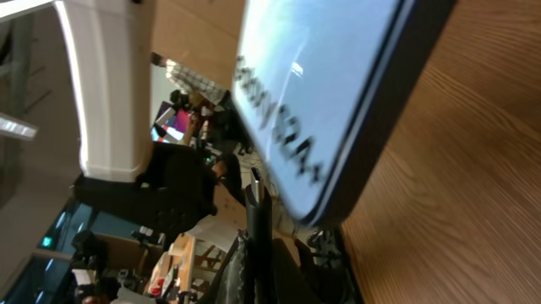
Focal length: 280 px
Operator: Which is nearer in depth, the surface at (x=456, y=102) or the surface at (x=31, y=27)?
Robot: Comparing the surface at (x=456, y=102) with the surface at (x=31, y=27), the nearer to the camera is the surface at (x=456, y=102).
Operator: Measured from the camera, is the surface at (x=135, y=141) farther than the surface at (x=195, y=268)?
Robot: no
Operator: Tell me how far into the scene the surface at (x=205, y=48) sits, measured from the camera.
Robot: The surface at (x=205, y=48) is at a depth of 30.1 inches.
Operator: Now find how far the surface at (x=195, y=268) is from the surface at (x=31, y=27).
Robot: The surface at (x=31, y=27) and the surface at (x=195, y=268) sit about 160.9 inches from each other.
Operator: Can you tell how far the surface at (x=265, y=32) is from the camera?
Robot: In camera coordinates, the surface at (x=265, y=32) has a depth of 3.3 inches.
